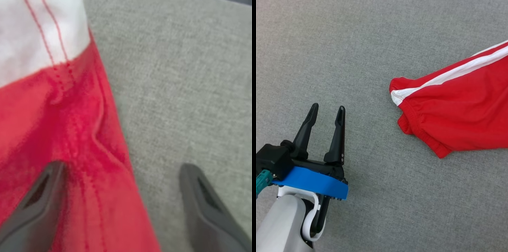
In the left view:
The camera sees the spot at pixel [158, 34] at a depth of 12.8 centimeters.
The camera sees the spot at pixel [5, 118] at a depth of 10.3 centimeters.
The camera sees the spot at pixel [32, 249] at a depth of 7.1 centimeters.
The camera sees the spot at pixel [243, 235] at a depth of 7.2 centimeters.
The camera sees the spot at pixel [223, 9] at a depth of 13.9 centimeters.
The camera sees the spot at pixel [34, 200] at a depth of 8.3 centimeters.
